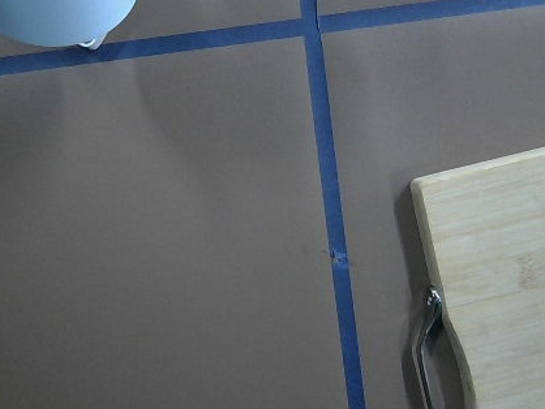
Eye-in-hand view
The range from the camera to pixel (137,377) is 0.348 m.
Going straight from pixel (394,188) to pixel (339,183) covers 0.031 m.
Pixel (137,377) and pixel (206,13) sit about 0.209 m from each other.
